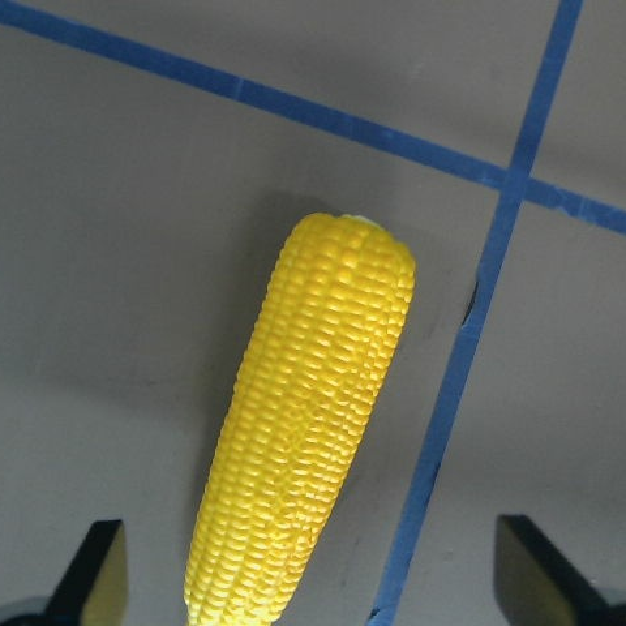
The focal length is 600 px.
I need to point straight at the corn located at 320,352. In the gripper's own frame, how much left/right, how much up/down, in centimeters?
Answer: Go 0.8 cm right and 4.1 cm up.
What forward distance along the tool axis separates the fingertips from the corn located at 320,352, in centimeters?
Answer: Estimated 4.4 cm.
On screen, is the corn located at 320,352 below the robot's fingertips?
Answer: No.
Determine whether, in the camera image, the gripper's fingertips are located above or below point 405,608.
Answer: In the camera image, the gripper's fingertips are above point 405,608.
